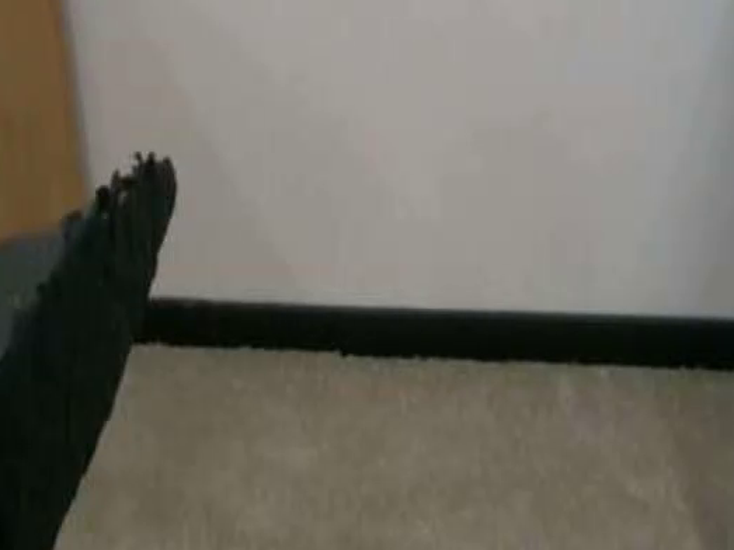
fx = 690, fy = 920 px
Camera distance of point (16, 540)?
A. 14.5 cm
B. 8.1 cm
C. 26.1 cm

B

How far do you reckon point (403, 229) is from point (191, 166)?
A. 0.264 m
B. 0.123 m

A

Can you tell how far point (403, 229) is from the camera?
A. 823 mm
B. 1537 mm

A

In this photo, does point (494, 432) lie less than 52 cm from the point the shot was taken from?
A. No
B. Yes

A

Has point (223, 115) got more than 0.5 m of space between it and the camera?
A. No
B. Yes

B

